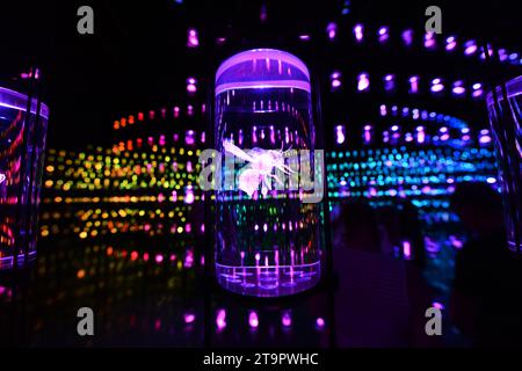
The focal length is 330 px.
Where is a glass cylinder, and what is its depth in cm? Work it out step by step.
Location: (266, 176)
Endpoints: (261, 49), (270, 295)
Apparent size = sqrt((270 - 261)^2 + (295 - 49)^2) = 246 px
Actual size: about 50.0 cm
Depth = focal length * actual size / apparent size = 330 * 50.0 / 246 = 67.1 cm
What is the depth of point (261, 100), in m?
0.683
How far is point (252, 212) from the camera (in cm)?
66.2
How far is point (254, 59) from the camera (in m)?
0.668
